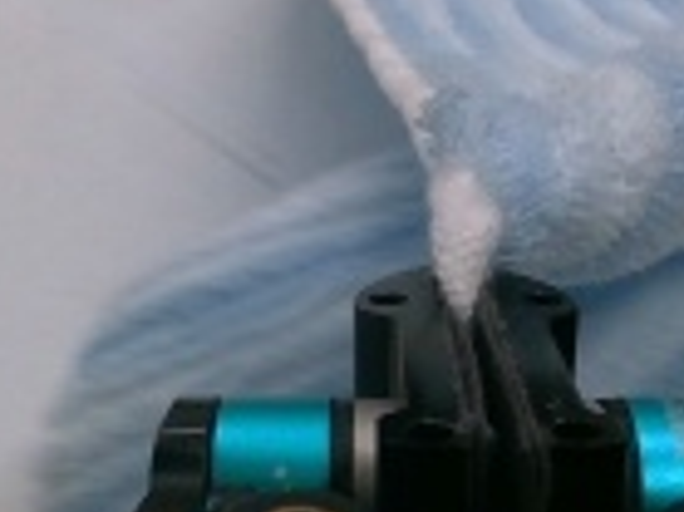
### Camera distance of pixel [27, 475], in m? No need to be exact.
About 0.17 meters

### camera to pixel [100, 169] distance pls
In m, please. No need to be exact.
About 0.22 meters

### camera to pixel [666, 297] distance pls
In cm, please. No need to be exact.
About 19 centimeters

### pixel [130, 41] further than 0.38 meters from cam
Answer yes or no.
No

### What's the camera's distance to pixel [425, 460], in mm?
About 82 millimeters

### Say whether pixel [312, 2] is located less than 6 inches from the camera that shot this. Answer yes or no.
No

